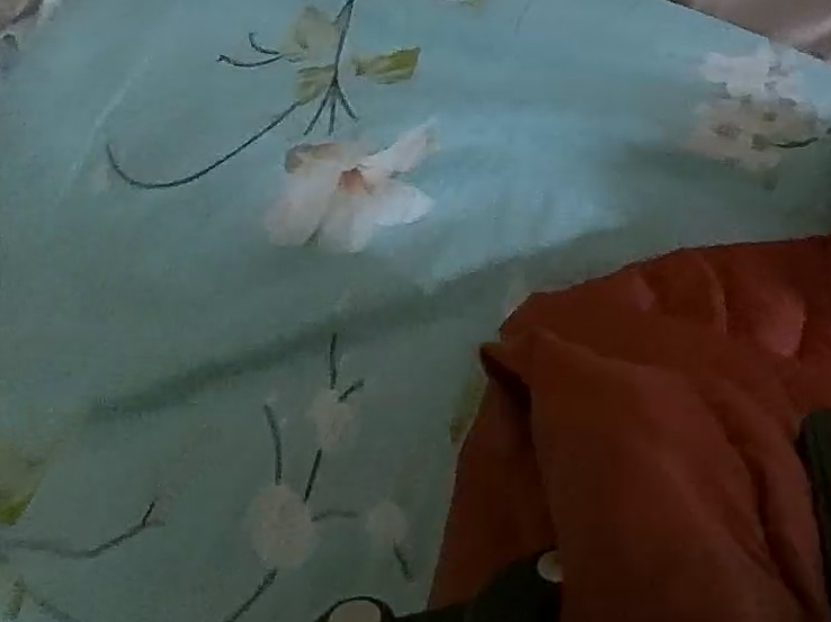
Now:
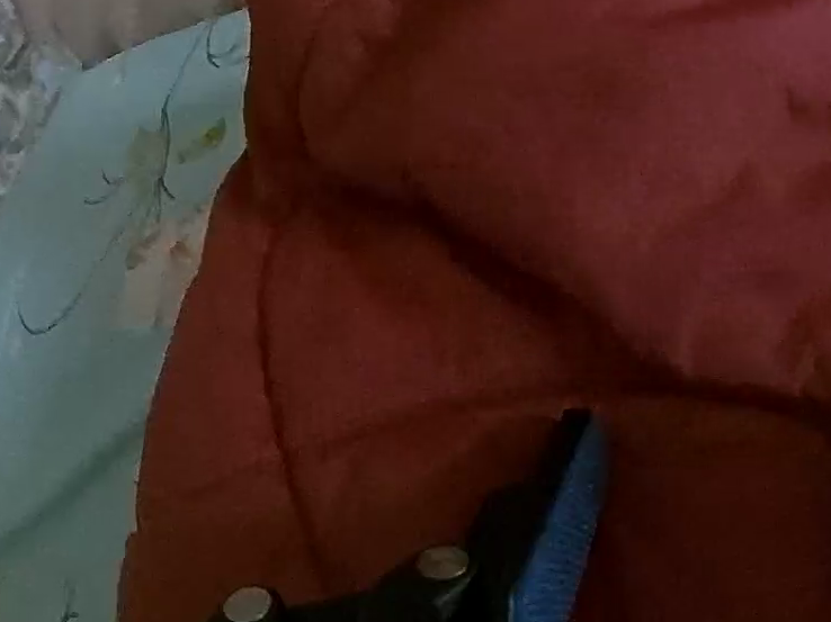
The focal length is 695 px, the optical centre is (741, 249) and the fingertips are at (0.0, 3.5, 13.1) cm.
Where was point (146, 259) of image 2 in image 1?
[310, 168]
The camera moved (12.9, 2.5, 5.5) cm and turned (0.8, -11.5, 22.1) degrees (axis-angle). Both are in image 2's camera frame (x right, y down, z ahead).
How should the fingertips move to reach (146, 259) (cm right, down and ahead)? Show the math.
In image 1: (310, 168)
Lens distortion: too large to triangulate
Depth: about 21.2 cm
Right of the camera: about -25.0 cm
Down from the camera: about 0.4 cm
Offset = (right, down, depth) - fingertips = (-25.0, 0.4, 21.2) - (0.0, 3.5, 13.1) = (-25.0, -3.1, 8.1) cm
Between the fingers? no
